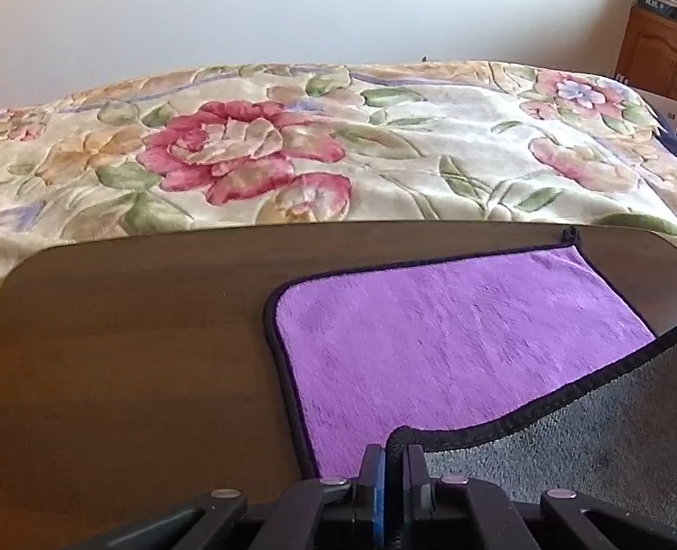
Question: What's the depth to the flowered bedspread near [261, 152]? A rough figure will do. Tell me briefly.
Answer: Measured from the camera, the flowered bedspread near [261, 152] is 55 cm away.

Question: What's the depth to the dark wooden board near [116, 363]? A rough figure will do. Tell me briefly.
Answer: Measured from the camera, the dark wooden board near [116, 363] is 28 cm away.

Question: What's the depth to the spot at [425, 8]? A rough figure will do. Tell me briefly.
Answer: Measured from the camera, the spot at [425, 8] is 132 cm away.

Question: What's the depth to the spot at [370, 49]? A rough figure will do. Tell me briefly.
Answer: Measured from the camera, the spot at [370, 49] is 139 cm away.

Question: What's the depth to the spot at [658, 374]? A rough figure will do. Tell me briefly.
Answer: Measured from the camera, the spot at [658, 374] is 18 cm away.

Question: What's the depth to the spot at [631, 122]? A rough figure will do. Tell me briefly.
Answer: Measured from the camera, the spot at [631, 122] is 72 cm away.

